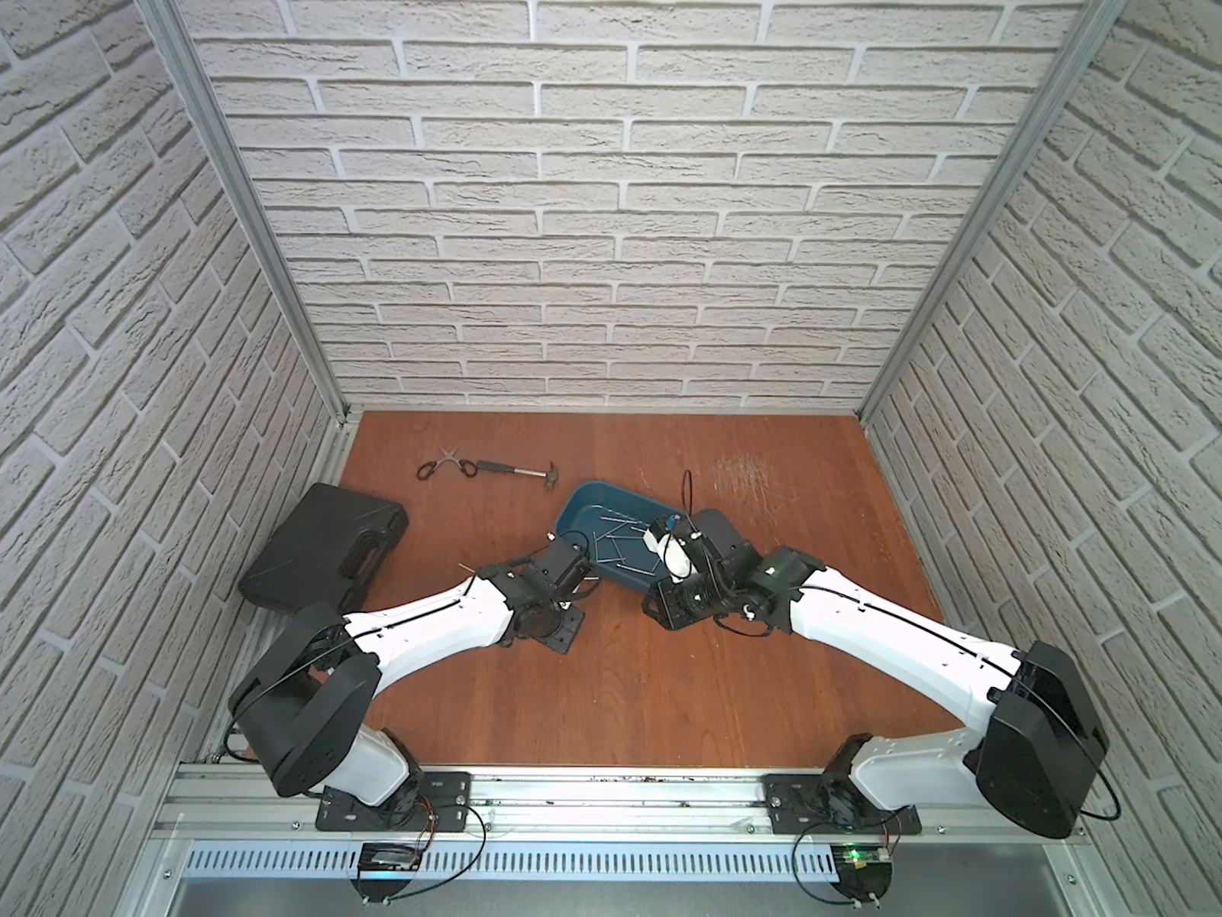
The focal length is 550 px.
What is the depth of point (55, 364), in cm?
57.5
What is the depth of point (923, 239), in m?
0.96
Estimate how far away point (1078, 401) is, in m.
0.74
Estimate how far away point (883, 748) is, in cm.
62.9
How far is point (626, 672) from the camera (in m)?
0.88
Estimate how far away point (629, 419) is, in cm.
122.4
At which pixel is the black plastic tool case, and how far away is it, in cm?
(331, 531), 96.5 cm
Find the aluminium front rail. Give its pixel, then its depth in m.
(520, 827), 0.748 m
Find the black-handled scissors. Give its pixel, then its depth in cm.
(426, 471), 112.0 cm
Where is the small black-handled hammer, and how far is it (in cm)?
(551, 476), 110.3 cm
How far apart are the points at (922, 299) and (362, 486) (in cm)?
113.1
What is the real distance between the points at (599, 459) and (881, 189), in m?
0.67
